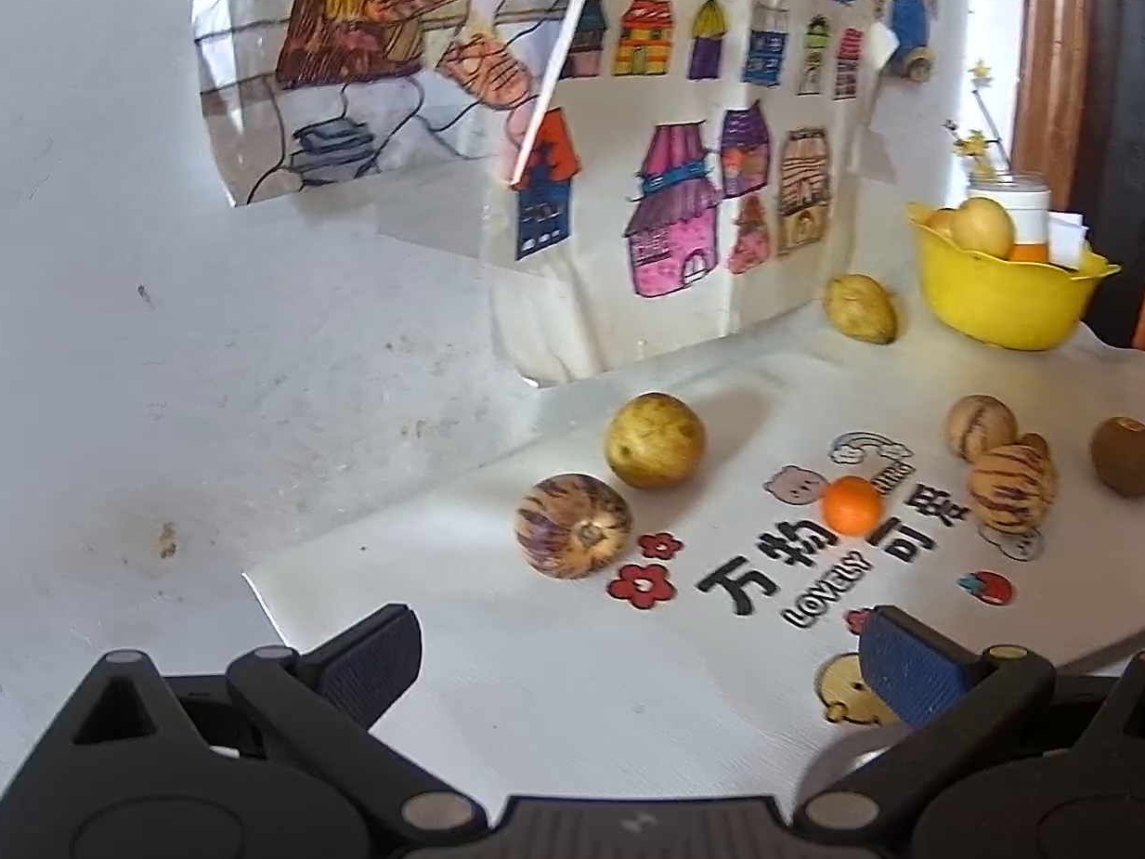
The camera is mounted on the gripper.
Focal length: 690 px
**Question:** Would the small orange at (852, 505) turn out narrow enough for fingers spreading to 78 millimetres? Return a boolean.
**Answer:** True

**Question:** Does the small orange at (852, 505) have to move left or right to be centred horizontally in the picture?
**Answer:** Left

